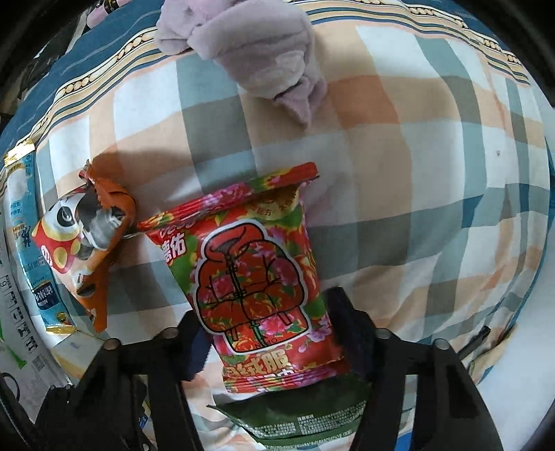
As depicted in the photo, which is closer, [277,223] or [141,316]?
[277,223]

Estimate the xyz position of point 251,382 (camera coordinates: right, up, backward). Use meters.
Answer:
(-0.013, -0.079, -0.086)

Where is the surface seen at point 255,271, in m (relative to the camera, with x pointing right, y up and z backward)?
(-0.008, -0.018, -0.082)

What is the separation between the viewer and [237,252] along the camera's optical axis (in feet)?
0.267

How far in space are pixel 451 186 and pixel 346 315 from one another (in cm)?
8.8

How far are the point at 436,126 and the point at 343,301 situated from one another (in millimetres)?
102

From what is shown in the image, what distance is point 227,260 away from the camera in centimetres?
8.2

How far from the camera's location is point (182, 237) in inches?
3.22

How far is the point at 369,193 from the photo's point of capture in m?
0.089

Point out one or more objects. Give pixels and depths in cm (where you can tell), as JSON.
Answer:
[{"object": "red flowered packet", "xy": [253, 274], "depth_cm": 8.2}, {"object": "green packet", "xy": [298, 420]}]

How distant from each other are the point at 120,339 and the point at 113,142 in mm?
128

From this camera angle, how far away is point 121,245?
9.3 centimetres

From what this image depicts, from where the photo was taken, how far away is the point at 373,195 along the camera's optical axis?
0.090 meters

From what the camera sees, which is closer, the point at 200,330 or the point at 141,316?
the point at 200,330

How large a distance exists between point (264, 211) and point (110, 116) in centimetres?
10.3

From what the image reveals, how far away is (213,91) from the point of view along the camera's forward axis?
0.082m

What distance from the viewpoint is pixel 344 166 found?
0.087 metres
